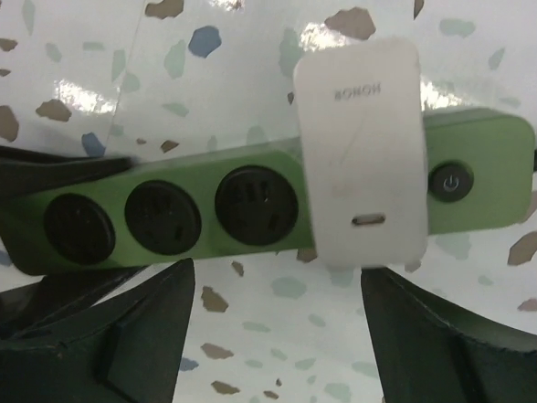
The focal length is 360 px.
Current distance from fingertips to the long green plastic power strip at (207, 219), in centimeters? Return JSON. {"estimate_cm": 3.9}
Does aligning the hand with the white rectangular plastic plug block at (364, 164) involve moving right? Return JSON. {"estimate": true}
